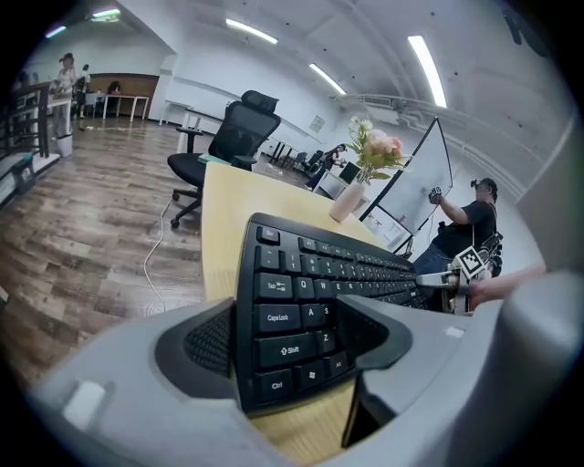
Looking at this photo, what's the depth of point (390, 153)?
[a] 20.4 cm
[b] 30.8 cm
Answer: [b] 30.8 cm
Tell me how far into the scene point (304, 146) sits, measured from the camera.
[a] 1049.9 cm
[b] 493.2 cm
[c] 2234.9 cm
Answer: [b] 493.2 cm
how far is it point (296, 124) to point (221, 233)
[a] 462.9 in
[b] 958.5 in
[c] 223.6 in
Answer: [c] 223.6 in
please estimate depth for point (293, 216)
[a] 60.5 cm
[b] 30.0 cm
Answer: [b] 30.0 cm
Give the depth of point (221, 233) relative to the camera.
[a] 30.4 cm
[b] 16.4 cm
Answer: [b] 16.4 cm
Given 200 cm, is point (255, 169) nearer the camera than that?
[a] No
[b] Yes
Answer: [a] No
